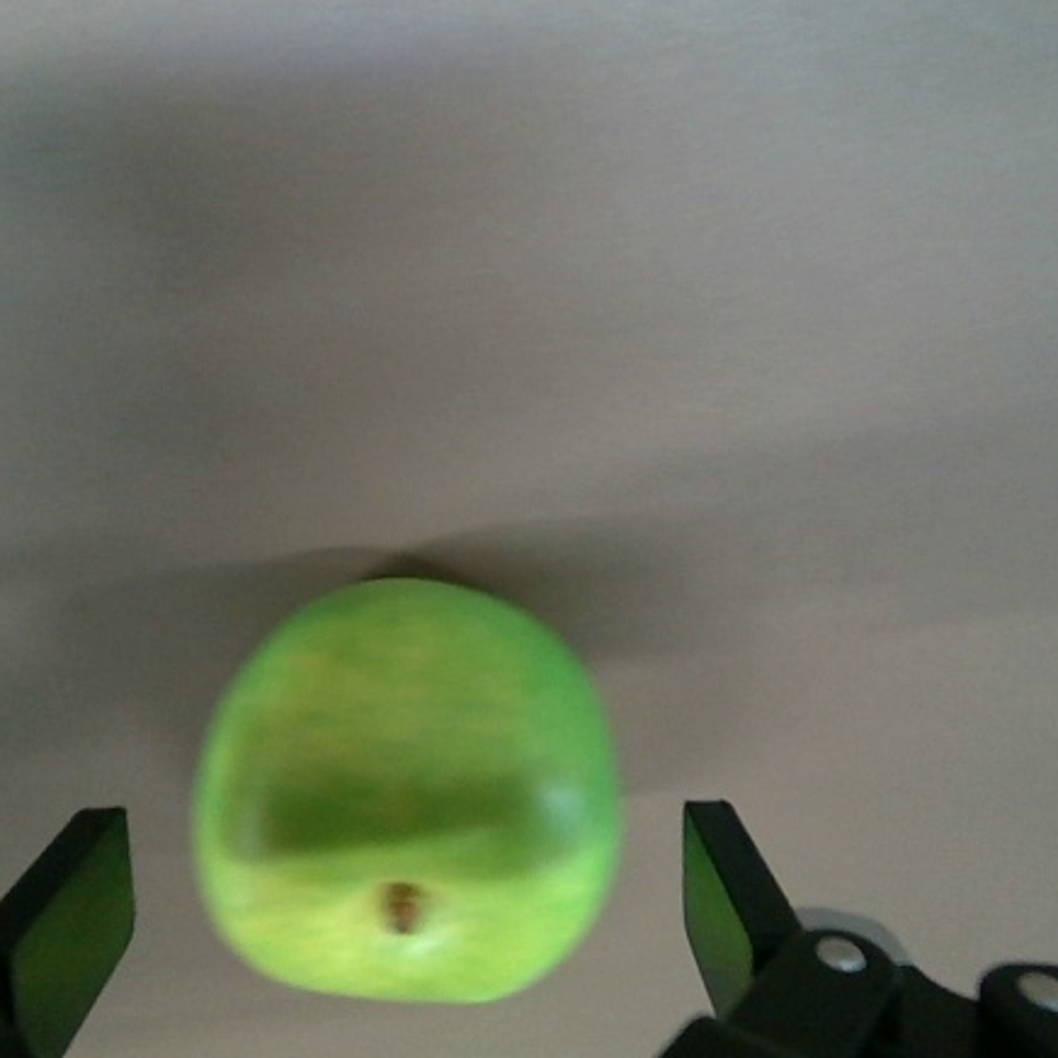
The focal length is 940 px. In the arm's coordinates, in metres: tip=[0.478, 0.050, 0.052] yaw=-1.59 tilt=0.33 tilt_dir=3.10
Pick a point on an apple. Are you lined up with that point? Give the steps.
Apple: pixel (406, 792)
Spot straight below the gripper: (407, 821)
Offset right in the image ≈ 0.001 m
Offset up in the image ≈ 0.011 m
Image right, in the arm's axes = (cos(yaw), sin(yaw)) = (cos(-1.59), sin(-1.59)) = (-0.019, -1.000)
Image up, in the arm's axes = (-sin(yaw), cos(yaw)) = (1.000, -0.019)
Move = offset right * image right + offset up * image up = 0.001 * (-0.019, -1.000) + 0.011 * (1.000, -0.019) = (0.011, -0.001) m
New position = tip + move = (0.478, 0.050) + (0.011, -0.001) = (0.489, 0.049) m
Length of the move = sqrt(0.011^2 + (-0.001)^2) = 0.011 m
Lined up (within 0.02 m)? 0.011 < 0.02, so yes
